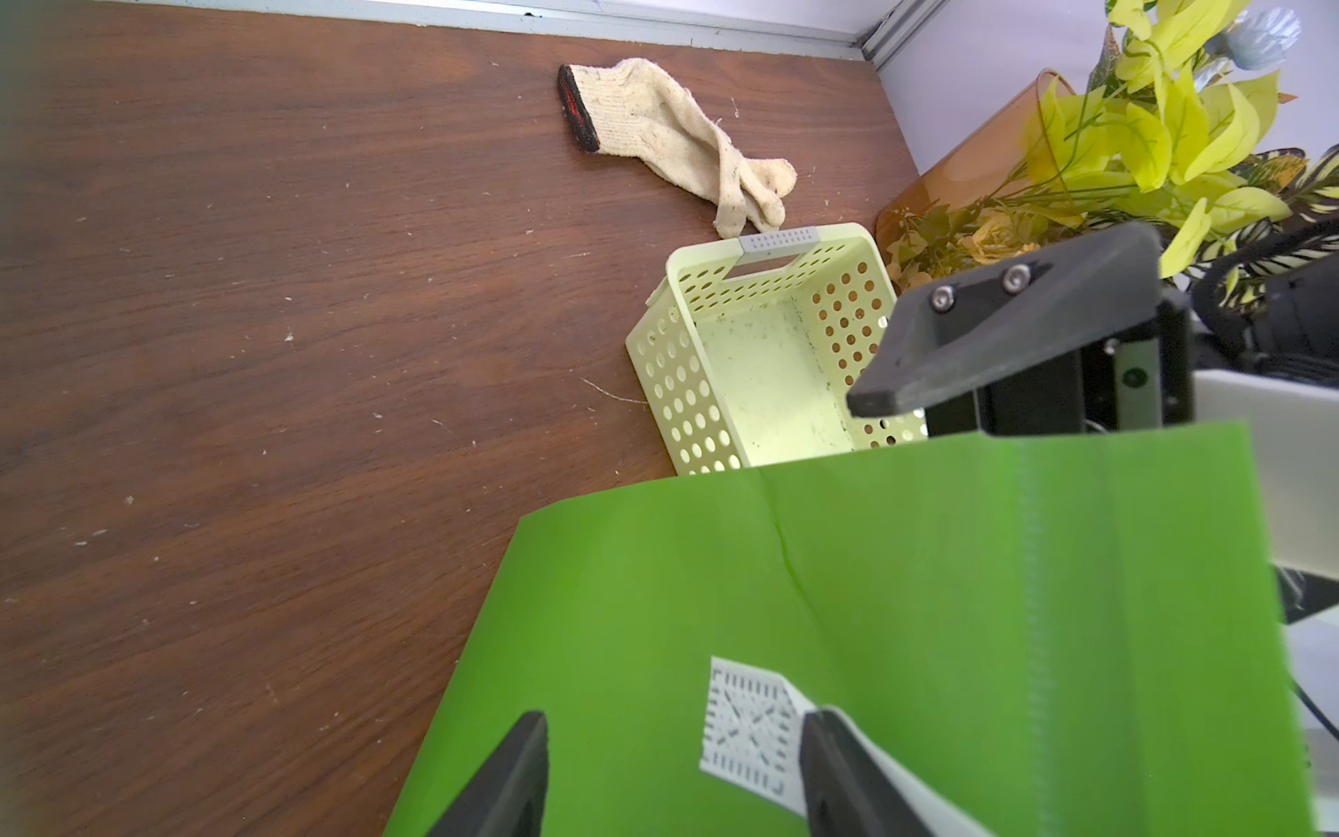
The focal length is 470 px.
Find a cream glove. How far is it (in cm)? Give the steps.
Location: (630, 111)
Endpoints: (560, 68), (783, 211)
Size in the image = sqrt((783 - 560)**2 + (211 - 68)**2) = 265 px
Physical size ~ 21.0 cm
Distance = focal length * physical size / size in the image = 470 * 21.0 / 265 = 37.2 cm
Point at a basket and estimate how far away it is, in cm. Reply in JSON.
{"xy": [750, 350], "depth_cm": 39.6}
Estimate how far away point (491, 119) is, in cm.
32.2
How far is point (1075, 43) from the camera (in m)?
0.490
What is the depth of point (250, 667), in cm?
20.7
